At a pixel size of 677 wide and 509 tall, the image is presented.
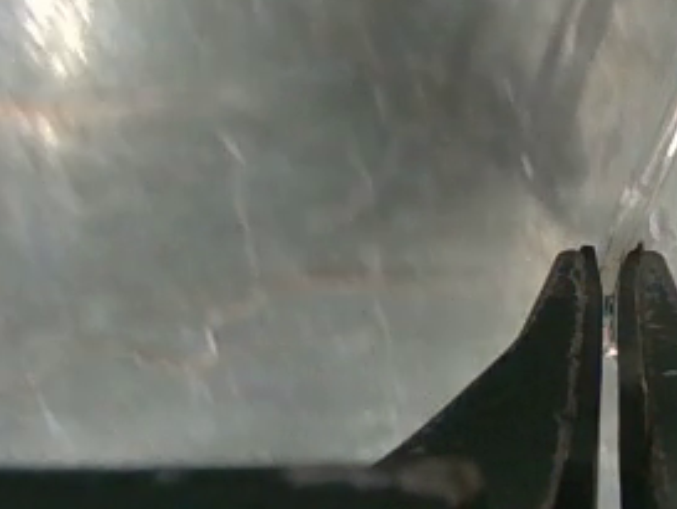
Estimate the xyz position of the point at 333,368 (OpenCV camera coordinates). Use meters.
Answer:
(0.000, 0.018, 0.179)

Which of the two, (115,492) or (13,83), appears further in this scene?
(13,83)

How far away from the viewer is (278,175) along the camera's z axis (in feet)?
0.538

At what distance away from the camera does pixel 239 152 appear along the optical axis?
0.162 meters

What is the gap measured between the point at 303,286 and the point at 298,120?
0.027 metres

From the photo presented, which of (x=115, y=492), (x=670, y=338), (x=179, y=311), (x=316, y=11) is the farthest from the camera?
(x=179, y=311)

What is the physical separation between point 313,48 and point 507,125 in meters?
0.030

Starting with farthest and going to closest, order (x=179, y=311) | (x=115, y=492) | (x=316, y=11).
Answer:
(x=179, y=311) → (x=316, y=11) → (x=115, y=492)

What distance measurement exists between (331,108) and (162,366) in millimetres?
49

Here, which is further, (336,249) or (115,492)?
(336,249)

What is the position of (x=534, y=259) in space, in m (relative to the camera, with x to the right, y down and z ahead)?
(0.031, 0.001, 0.171)

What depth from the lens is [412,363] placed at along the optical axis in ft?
0.588

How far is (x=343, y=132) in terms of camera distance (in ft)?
0.529

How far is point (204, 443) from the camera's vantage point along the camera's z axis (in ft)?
0.606

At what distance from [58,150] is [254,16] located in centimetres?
3.3

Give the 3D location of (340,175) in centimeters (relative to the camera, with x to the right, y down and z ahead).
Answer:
(0.1, -1.2, 16.4)

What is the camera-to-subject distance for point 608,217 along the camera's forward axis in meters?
0.168

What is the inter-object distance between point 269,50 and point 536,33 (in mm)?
38

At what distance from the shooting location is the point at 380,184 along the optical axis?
0.165 m

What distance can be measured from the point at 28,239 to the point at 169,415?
3.5 centimetres

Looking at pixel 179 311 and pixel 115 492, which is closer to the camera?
pixel 115 492

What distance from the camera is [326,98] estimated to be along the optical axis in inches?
6.25

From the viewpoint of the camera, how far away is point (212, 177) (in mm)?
164
